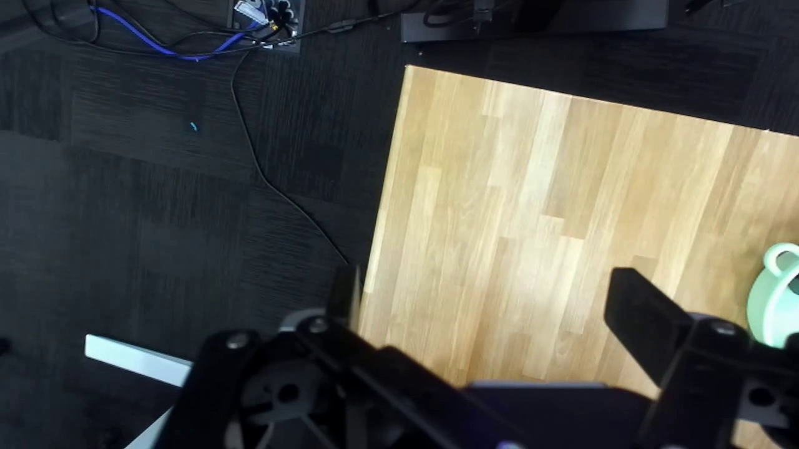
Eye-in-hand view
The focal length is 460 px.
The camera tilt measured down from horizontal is 76°.
